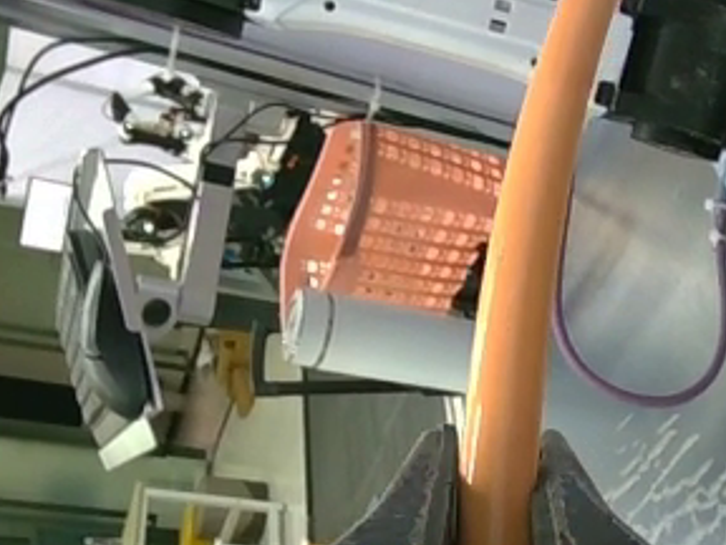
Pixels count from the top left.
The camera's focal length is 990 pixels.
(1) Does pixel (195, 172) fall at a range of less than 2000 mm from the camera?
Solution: yes
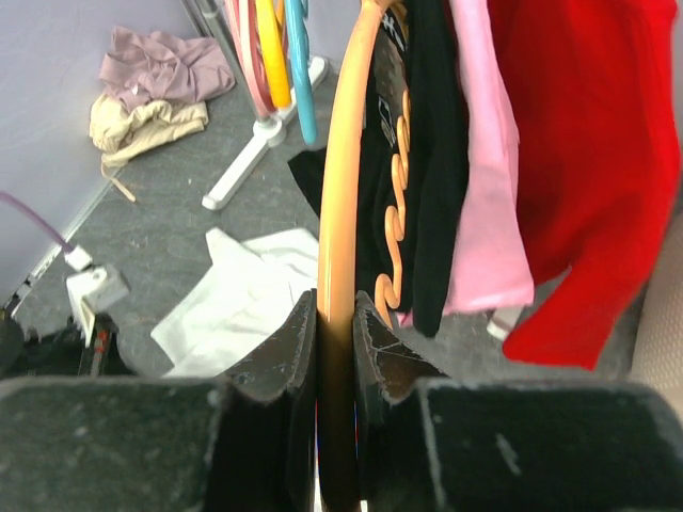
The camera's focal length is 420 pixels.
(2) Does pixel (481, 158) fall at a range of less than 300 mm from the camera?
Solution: yes
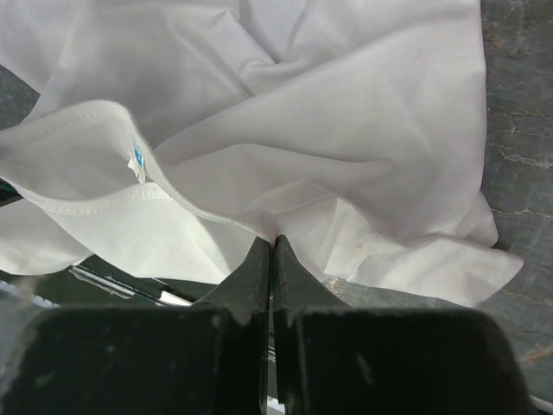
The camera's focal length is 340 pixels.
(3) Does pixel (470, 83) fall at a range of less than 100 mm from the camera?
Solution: no
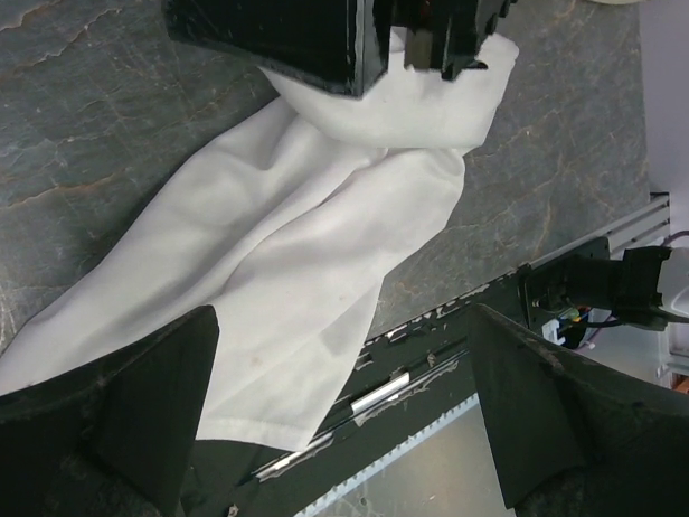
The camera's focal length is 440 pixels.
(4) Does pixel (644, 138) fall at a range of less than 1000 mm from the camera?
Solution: yes
